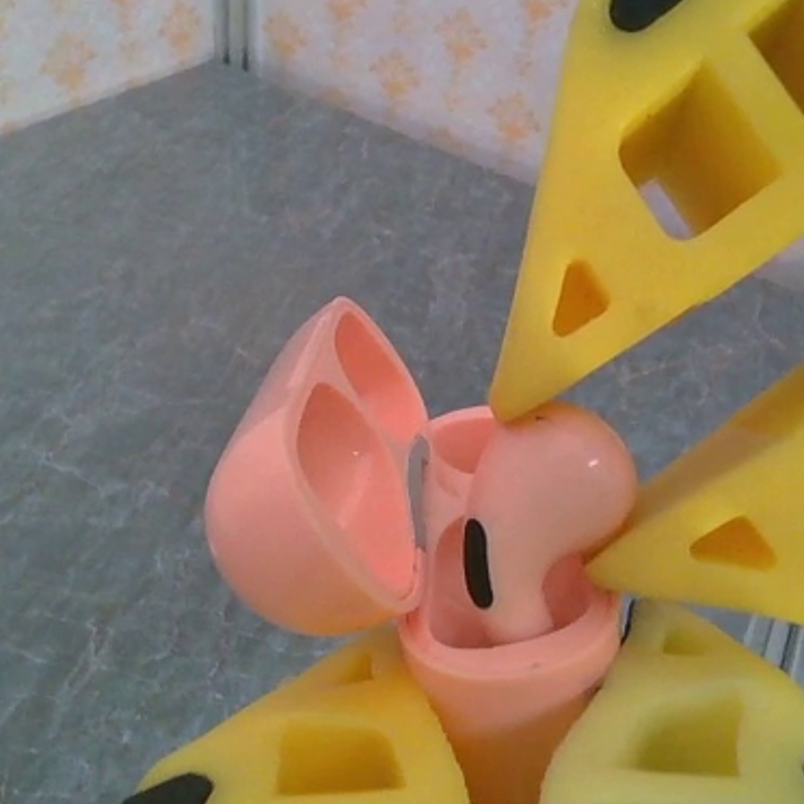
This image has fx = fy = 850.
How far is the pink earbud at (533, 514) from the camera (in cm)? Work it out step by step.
Physical size ≈ 2.0 cm
Edge pixels: (476, 603), (596, 418)
Size in the image = √((596 − 476)² + (603 − 418)²) = 221 px
Depth = focal length × physical size ÷ size in the image = 850 × 2.0 ÷ 221 = 7.7 cm
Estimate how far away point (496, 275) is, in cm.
69.2
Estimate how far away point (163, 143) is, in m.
0.761
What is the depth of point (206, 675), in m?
0.393
